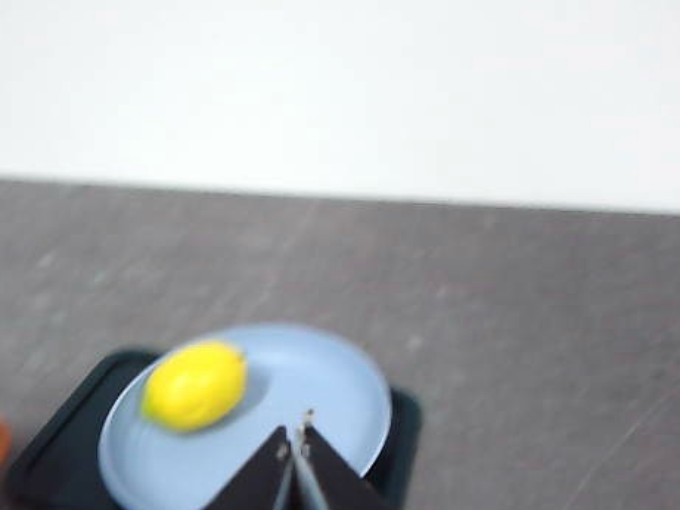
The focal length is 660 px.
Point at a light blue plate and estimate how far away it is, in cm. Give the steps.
Location: (162, 475)
Edges: (99, 458), (381, 376)
Span in the image = sqrt((381 - 99)^2 + (458 - 376)^2) = 294 px
Real span ≈ 20.2 cm
Depth = focal length * real span / span in the image = 660 * 20.2 / 294 = 45.3 cm
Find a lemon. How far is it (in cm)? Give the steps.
Location: (196, 386)
Edges: (148, 418), (242, 355)
Span in the image = sqrt((242 - 148)^2 + (418 - 355)^2) = 113 px
Real span ≈ 7.8 cm
Depth = focal length * real span / span in the image = 660 * 7.8 / 113 = 45.6 cm
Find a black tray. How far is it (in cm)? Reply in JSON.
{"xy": [55, 475], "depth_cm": 46.3}
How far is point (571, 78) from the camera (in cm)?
67.7
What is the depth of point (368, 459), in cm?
42.5
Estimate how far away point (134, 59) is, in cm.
78.3
